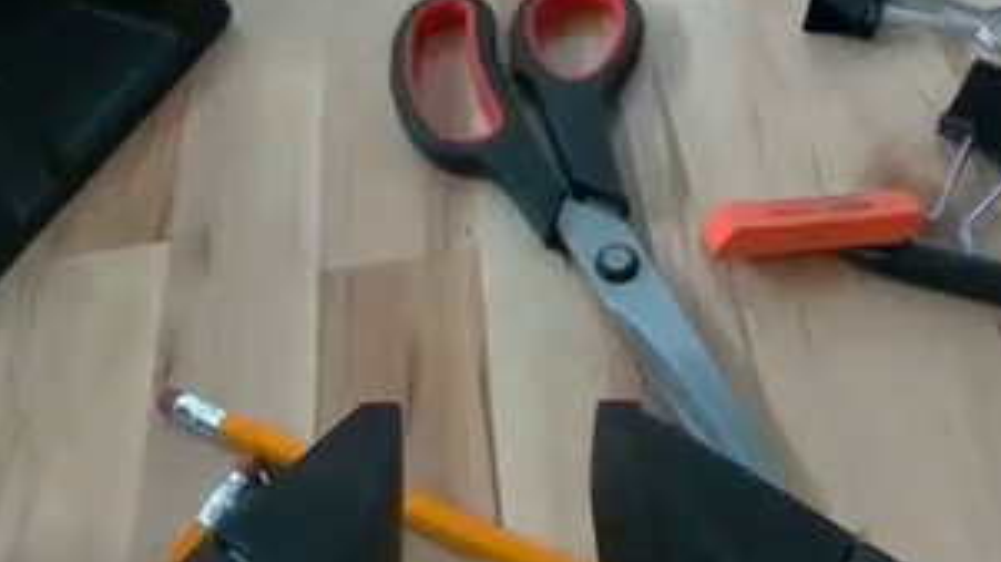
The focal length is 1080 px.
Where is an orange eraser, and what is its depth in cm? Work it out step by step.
Location: (872, 217)
Endpoints: (706, 234), (921, 215)
Size in pixels = √((921 − 706)² + (234 − 215)²) = 216 px
Actual size ≈ 4.9 cm
Depth = focal length × actual size ÷ size in pixels = 1080 × 4.9 ÷ 216 = 24.5 cm
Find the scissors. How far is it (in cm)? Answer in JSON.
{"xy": [563, 184], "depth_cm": 28.0}
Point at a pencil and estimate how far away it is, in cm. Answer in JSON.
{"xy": [460, 530], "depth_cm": 23.7}
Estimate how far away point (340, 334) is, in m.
0.278
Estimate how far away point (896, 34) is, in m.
0.302
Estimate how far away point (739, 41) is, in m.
0.311
